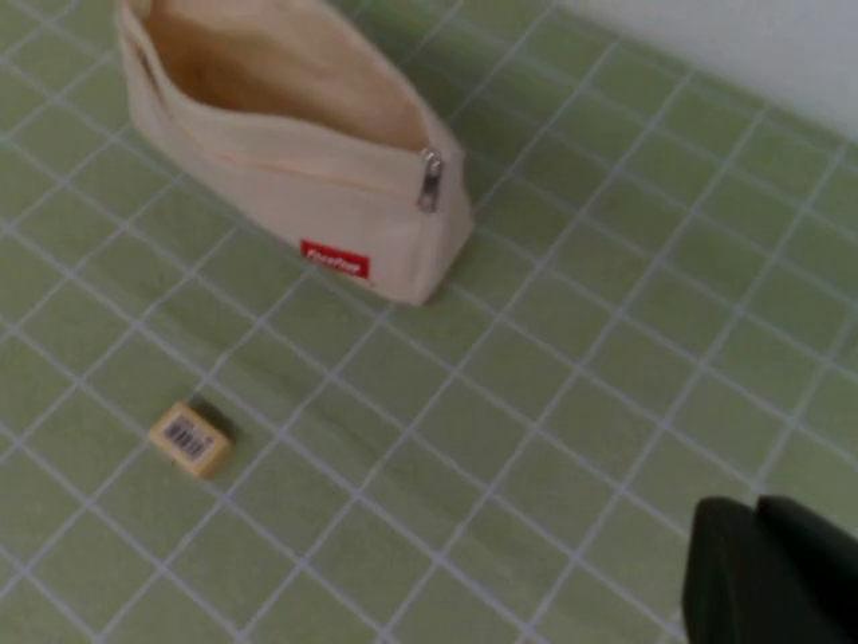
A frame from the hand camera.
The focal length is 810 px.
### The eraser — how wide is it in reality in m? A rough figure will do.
It measures about 0.02 metres.

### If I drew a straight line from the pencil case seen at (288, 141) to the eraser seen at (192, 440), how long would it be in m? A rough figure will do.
~0.15 metres

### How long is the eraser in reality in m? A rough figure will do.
Roughly 0.04 metres at its longest.

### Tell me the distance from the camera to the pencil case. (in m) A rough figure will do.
The depth is 0.36 metres.

